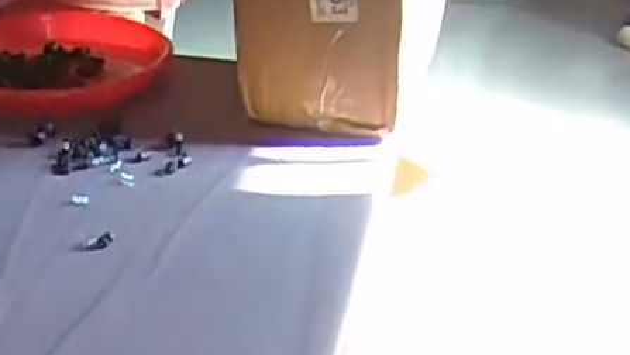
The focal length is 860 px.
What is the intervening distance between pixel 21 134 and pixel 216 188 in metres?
0.188

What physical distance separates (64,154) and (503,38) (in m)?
1.962

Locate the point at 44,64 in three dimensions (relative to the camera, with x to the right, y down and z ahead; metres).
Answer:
(-0.284, -0.119, 0.898)

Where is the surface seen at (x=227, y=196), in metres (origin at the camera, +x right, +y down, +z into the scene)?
(-0.071, 0.015, 0.696)

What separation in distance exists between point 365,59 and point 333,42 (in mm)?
43

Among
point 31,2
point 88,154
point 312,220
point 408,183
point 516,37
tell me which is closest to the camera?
point 312,220

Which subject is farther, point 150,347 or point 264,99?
point 264,99

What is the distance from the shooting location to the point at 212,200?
0.692m

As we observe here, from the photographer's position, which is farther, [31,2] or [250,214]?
[31,2]

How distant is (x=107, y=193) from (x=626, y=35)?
2.117 metres

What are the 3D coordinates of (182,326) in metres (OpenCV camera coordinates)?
(-0.083, 0.094, 0.542)

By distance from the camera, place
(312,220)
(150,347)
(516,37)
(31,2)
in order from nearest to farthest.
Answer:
(150,347), (312,220), (31,2), (516,37)

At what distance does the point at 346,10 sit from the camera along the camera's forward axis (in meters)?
0.715

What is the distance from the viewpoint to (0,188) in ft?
2.223

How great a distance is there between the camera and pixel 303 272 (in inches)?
23.82

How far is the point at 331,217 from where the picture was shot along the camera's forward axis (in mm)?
664

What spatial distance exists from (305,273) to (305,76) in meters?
0.253

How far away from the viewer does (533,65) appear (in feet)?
8.232

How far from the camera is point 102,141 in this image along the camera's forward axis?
734 millimetres

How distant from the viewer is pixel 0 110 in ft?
2.574

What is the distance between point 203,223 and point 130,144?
0.128 m

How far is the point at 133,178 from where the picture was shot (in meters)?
0.701

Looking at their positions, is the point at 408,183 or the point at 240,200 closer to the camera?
the point at 240,200
